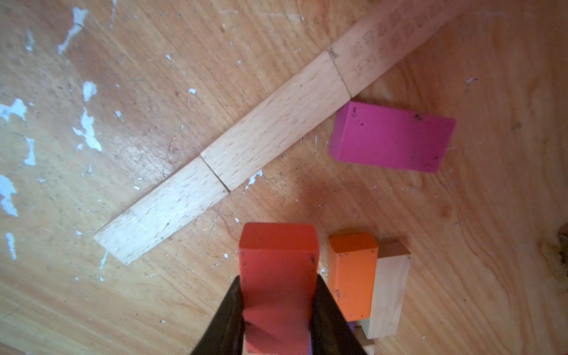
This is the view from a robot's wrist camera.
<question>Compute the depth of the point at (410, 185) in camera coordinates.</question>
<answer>Approximately 13.2 cm.</answer>
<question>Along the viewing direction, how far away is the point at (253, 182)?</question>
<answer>Approximately 12.1 cm.</answer>
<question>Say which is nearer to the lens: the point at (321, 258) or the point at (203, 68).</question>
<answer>The point at (203, 68).</answer>
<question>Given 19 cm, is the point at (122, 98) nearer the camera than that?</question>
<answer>Yes.</answer>
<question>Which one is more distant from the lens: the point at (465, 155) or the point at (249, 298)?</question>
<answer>The point at (465, 155).</answer>
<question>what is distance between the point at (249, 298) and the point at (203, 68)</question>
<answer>Approximately 10.1 cm.</answer>
